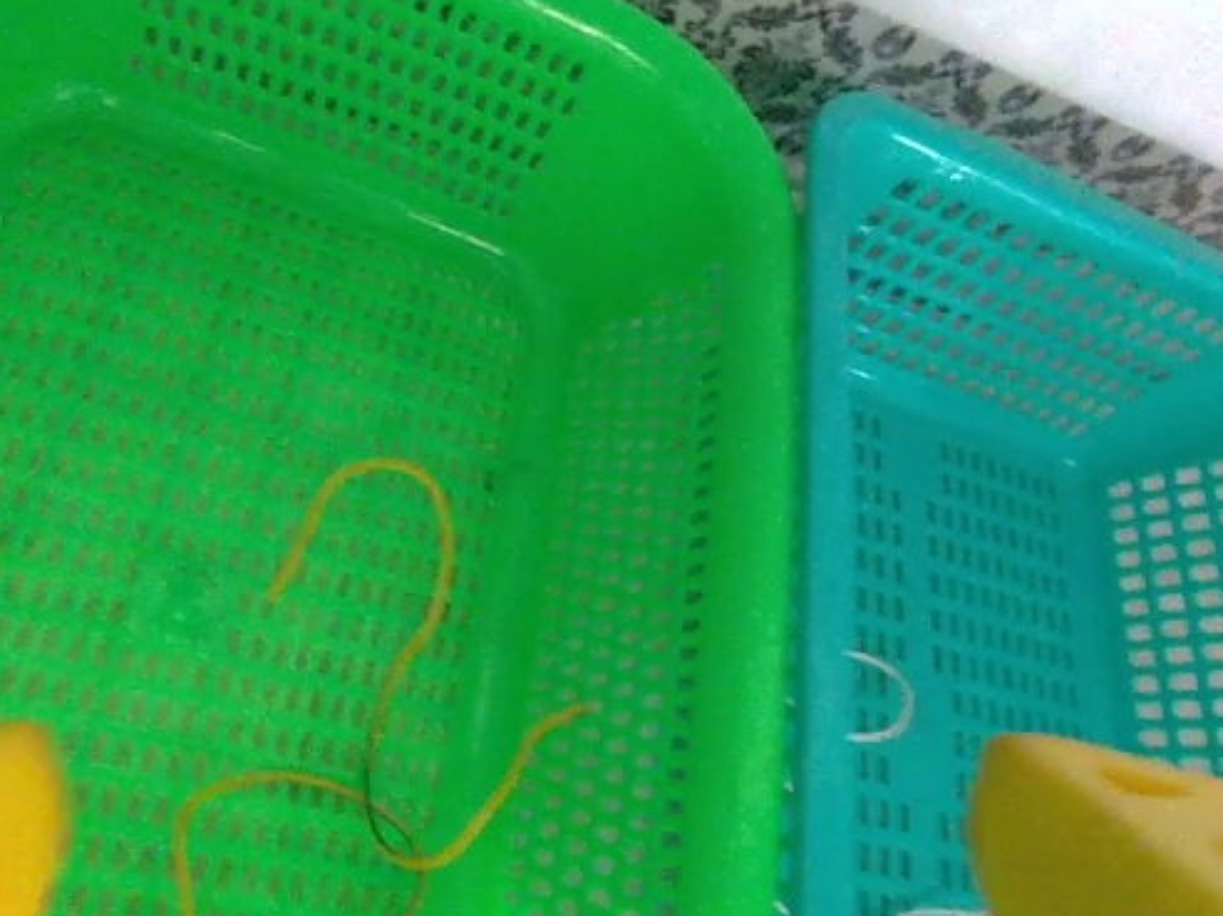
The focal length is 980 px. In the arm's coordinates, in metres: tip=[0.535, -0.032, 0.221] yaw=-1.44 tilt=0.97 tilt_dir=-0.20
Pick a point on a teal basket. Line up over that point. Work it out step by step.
Teal basket: at (1065, 408)
Where the gripper would land: (199, 839)
Error right in the picture: about 0.332 m
Error up in the picture: about 0.176 m
Picture right, in the arm's axes = (cos(yaw), sin(yaw)) = (cos(-1.44), sin(-1.44)) = (0.130, -0.991)
Picture up, in the arm's axes = (-sin(yaw), cos(yaw)) = (0.991, 0.130)
Move = error right * picture right + error up * picture up = 0.332 * (0.130, -0.991) + 0.176 * (0.991, 0.130) = (0.218, -0.306) m
New position = tip + move = (0.535, -0.032) + (0.218, -0.306) = (0.753, -0.338) m
Length of the move = sqrt(0.218^2 + (-0.306)^2) = 0.376 m
Lined up before moving (within 0.02 m)? 0.376 >= 0.02, so no
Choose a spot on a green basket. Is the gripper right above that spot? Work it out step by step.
Green basket: at (179, 177)
Where the gripper would land: (199, 839)
Error right in the picture: about -0.035 m
Error up in the picture: about 0.197 m
Picture right, in the arm's axes = (cos(yaw), sin(yaw)) = (cos(-1.44), sin(-1.44)) = (0.130, -0.991)
Picture up, in the arm's axes = (-sin(yaw), cos(yaw)) = (0.991, 0.130)
Move = error right * picture right + error up * picture up = -0.035 * (0.130, -0.991) + 0.197 * (0.991, 0.130) = (0.191, 0.060) m
New position = tip + move = (0.535, -0.032) + (0.191, 0.060) = (0.726, 0.028) m
Length of the move = sqrt(0.191^2 + 0.060^2) = 0.200 m
Lined up (within 0.02 m)? 0.200 >= 0.02, so no
